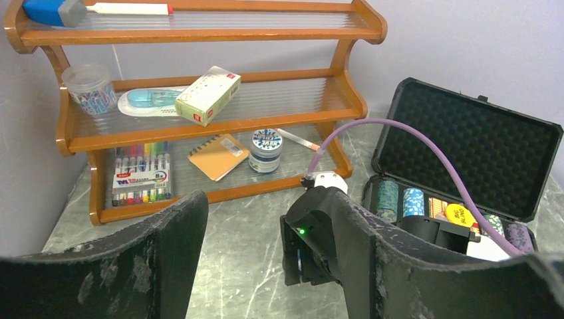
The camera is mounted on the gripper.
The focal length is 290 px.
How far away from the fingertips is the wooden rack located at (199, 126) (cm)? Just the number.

33.2

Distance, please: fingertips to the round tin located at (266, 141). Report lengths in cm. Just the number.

40.4

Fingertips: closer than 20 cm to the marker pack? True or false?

False

